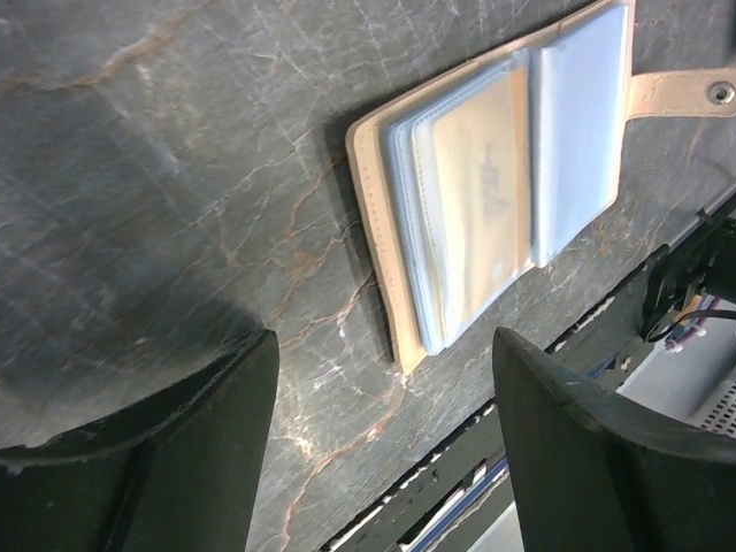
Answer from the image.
The photo places pixel 539,96 at a depth of 18 cm.
In camera coordinates, pixel 382,283 has a depth of 17 cm.
As far as I can tell, pixel 636,124 is 25 cm from the camera.
Looking at pixel 455,381 and pixel 704,413, the one further back is pixel 704,413.
The distance between the camera and pixel 722,163 comes out to 37 cm.
A straight line from pixel 722,163 to pixel 704,413 would be 44 cm long.
The depth of pixel 228,230 is 13 cm.
